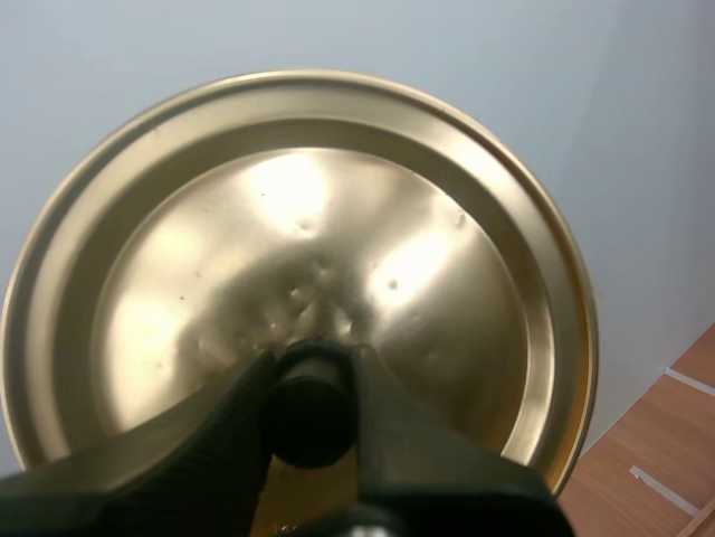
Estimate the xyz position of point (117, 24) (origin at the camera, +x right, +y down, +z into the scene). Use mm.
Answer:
(-173, -170, 301)

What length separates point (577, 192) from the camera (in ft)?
1.657

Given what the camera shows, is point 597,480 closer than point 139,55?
No

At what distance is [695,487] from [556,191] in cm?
41.9

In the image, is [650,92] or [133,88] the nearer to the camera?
[133,88]

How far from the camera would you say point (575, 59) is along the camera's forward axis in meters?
0.462

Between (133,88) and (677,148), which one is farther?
(677,148)

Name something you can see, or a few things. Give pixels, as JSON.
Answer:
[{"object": "gold lid", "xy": [303, 213]}]

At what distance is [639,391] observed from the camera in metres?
0.641

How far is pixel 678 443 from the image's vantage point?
1.948ft

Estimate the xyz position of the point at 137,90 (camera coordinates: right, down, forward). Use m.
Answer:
(-0.166, -0.129, 0.313)

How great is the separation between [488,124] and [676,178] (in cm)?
31.5

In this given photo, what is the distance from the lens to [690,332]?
656 millimetres

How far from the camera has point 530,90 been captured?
0.448m

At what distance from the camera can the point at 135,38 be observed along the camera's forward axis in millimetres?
307

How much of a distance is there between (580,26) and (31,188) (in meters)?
0.525

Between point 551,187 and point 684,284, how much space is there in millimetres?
310

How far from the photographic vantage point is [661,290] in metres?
0.608
